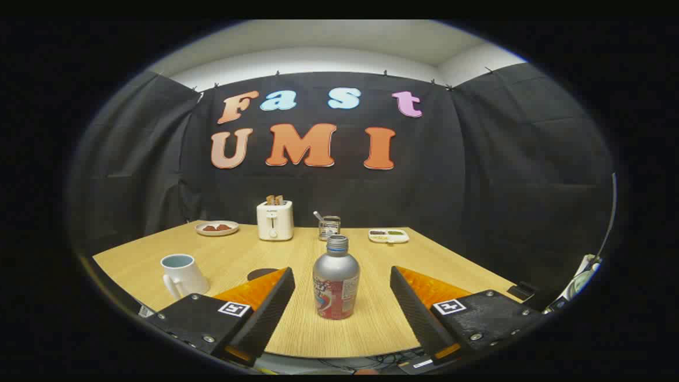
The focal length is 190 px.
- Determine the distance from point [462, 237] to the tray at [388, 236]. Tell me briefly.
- That's roughly 0.594 meters.
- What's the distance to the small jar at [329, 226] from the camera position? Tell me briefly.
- About 0.711 meters.
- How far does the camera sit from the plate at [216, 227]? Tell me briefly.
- Roughly 0.699 meters.
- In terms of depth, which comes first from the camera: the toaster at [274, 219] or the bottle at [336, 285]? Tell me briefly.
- Looks like the bottle.
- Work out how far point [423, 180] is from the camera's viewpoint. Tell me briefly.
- About 0.907 meters.
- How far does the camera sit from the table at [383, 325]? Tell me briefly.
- I'd say 0.211 meters.
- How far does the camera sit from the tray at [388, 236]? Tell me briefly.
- Around 0.678 meters.
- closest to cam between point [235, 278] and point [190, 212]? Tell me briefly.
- Point [235, 278] is in front.
